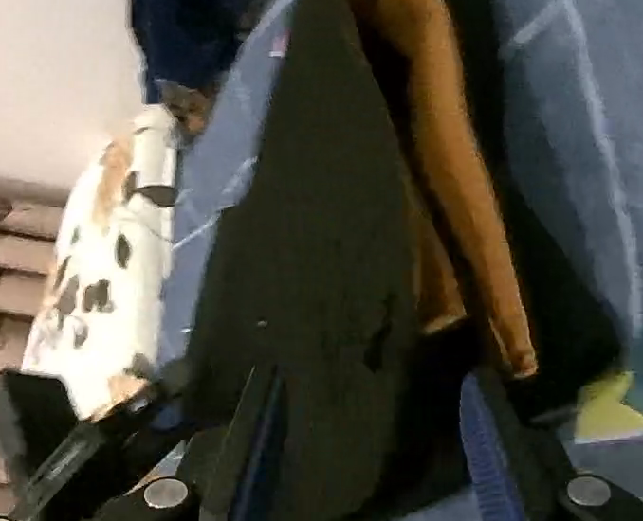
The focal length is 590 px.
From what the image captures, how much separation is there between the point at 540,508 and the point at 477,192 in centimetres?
10.3

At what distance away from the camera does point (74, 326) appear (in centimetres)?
84.1

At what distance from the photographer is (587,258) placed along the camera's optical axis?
0.475 feet

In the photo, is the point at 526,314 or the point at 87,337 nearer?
the point at 526,314

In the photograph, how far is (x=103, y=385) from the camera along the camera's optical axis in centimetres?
76.6

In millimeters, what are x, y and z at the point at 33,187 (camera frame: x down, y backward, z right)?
(-156, -1186, -649)

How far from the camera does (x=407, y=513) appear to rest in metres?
0.20

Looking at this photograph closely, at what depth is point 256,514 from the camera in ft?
0.28

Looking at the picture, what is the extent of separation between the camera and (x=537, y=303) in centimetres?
16.1

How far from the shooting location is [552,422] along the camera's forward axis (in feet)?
0.48

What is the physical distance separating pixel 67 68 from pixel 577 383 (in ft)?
3.03

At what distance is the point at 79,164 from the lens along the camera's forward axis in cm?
111.3

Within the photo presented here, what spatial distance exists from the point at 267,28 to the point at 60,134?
70.0 centimetres

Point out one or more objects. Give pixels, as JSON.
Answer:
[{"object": "pants", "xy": [317, 270]}]

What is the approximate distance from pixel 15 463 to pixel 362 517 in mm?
242

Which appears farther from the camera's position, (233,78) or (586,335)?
(233,78)

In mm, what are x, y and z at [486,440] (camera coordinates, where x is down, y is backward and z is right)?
(32, -97, 29)

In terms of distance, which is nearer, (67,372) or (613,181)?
(613,181)
